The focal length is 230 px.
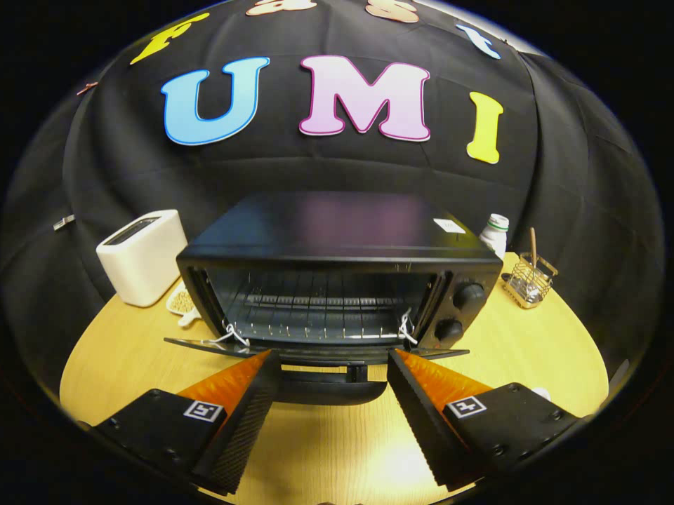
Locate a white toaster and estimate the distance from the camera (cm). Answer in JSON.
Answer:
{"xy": [143, 256], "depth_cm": 32.5}

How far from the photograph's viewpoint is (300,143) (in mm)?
516

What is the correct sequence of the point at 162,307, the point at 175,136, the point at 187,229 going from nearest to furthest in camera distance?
the point at 162,307
the point at 175,136
the point at 187,229

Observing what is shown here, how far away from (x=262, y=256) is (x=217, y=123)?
20.64 inches

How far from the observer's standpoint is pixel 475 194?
0.652 metres

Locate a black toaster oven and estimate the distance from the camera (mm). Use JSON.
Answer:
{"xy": [336, 231], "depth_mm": 230}

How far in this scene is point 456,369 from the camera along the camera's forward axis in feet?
0.859

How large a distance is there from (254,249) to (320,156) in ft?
1.463

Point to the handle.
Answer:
(329, 382)

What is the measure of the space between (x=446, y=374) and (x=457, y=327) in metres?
0.166

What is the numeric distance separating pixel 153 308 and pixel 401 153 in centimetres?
74.0

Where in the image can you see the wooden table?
(133, 351)

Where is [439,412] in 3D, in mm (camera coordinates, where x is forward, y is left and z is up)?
(63, -42, -73)

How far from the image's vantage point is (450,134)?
53.6 cm

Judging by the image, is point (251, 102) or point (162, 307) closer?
point (162, 307)

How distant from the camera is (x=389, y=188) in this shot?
61.0 cm

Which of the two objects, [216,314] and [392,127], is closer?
[216,314]

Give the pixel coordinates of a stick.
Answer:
(533, 245)

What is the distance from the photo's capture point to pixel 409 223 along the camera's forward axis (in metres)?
0.258

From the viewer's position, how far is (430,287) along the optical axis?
224 millimetres

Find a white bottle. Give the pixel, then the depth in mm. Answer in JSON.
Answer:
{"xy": [496, 235], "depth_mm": 323}

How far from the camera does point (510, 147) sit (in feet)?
1.870

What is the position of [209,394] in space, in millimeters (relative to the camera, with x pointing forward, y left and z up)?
(75, 60, -76)
